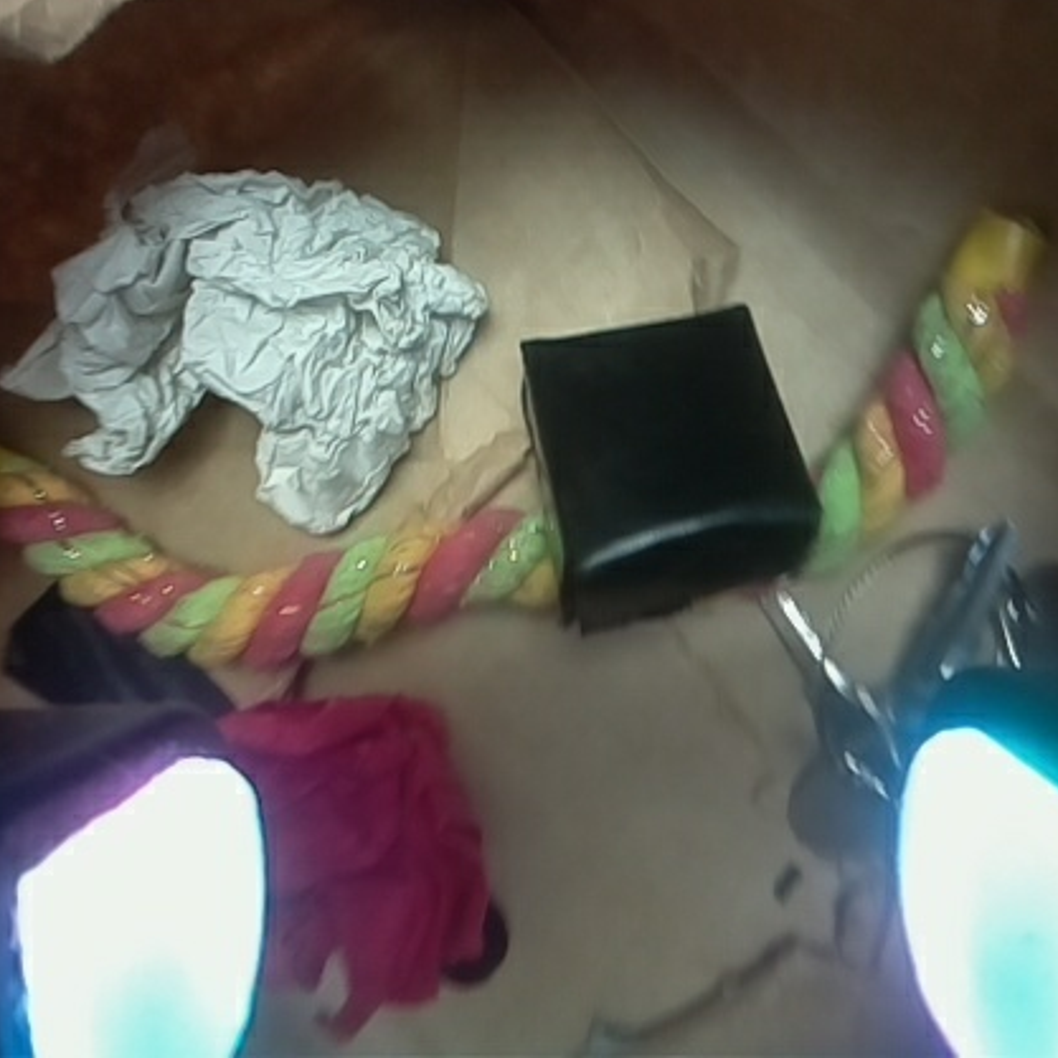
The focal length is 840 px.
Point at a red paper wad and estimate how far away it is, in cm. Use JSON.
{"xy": [364, 843], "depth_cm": 13.4}
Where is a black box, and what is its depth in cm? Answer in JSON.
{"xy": [663, 463], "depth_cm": 13.1}
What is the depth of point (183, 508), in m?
0.165
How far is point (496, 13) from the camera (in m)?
0.169
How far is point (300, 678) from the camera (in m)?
0.166
